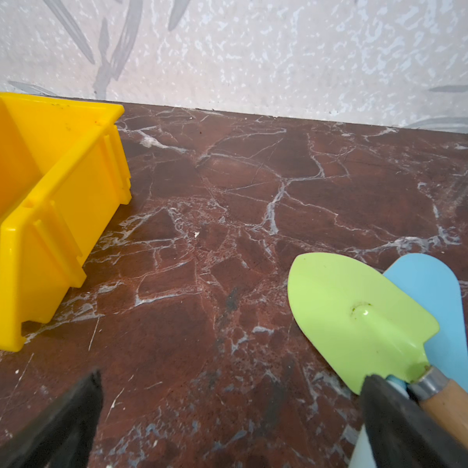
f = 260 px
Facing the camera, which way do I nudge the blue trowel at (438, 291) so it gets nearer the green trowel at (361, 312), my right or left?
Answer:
right
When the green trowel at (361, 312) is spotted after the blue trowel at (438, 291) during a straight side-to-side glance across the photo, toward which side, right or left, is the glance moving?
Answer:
left
